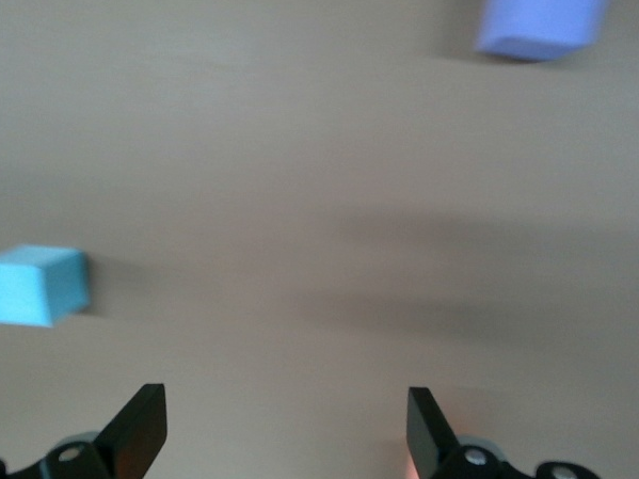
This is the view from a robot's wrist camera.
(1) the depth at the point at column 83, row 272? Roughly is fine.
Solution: Approximately 43 centimetres.
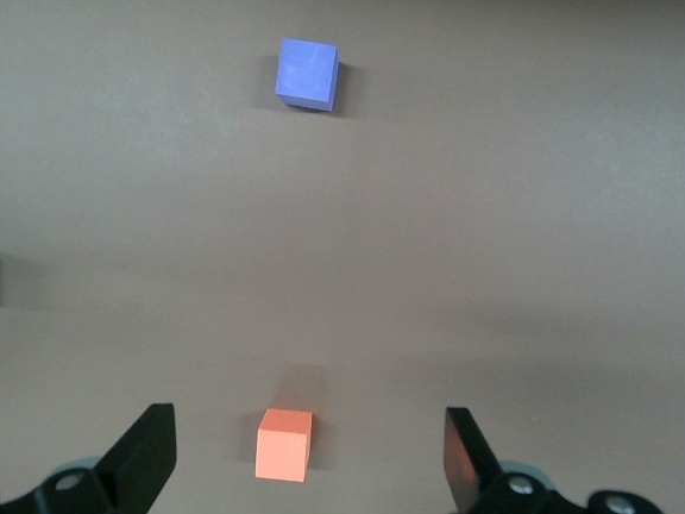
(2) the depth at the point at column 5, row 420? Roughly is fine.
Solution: Approximately 63 centimetres.
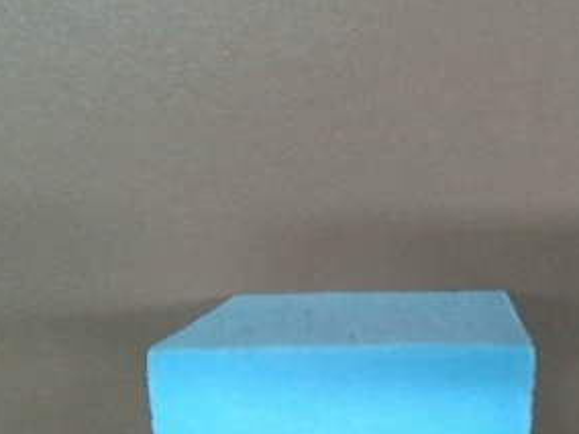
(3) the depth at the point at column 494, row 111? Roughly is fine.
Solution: Approximately 17 centimetres.
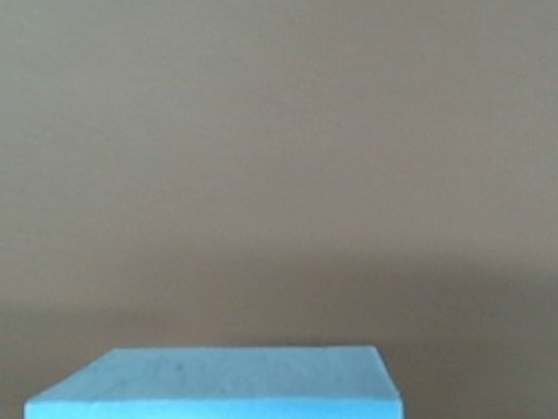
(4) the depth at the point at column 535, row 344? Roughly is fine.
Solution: Approximately 27 centimetres.
